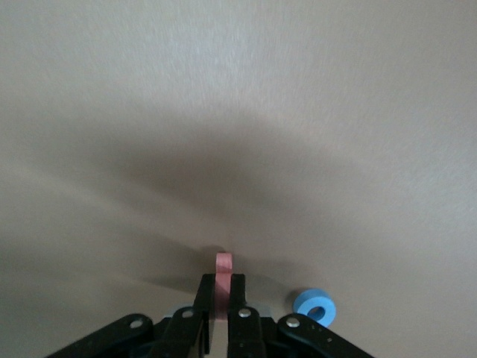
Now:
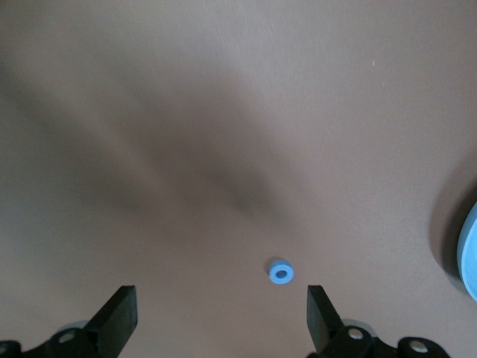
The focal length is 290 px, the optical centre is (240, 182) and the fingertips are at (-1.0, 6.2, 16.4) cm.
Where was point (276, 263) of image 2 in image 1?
[308, 296]
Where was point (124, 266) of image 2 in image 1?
out of view
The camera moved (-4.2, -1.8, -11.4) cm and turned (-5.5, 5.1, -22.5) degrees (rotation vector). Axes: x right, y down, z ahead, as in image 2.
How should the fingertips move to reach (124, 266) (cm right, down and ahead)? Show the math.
Same point in image 1: out of view, so can't triangulate
Depth by eye ≈ 28.6 cm
Right of the camera = (x − centre x) × depth ÷ focal length = (124 − 240) × 28.6 ÷ 290 = -11.4 cm
Down from the camera = (y − centre y) × depth ÷ focal length = (266 − 182) × 28.6 ÷ 290 = 8.3 cm
Offset = (right, down, depth) − fingertips = (-11.4, 8.3, 28.6) − (-1.0, 6.2, 16.4) = (-10.4, 2.1, 12.2) cm
If I closed now, would that point be between the fingertips? no
